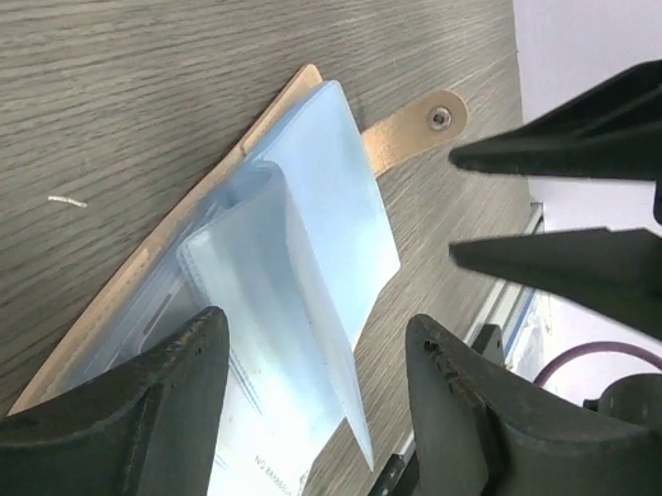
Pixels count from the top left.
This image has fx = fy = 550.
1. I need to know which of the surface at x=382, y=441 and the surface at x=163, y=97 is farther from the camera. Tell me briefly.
The surface at x=382, y=441, by depth.
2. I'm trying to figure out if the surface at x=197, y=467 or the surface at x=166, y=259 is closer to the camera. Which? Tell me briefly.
The surface at x=197, y=467.
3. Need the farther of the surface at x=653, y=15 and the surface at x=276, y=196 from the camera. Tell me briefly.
The surface at x=653, y=15, I'd say.
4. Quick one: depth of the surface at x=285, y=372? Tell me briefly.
18.1 centimeters, roughly.
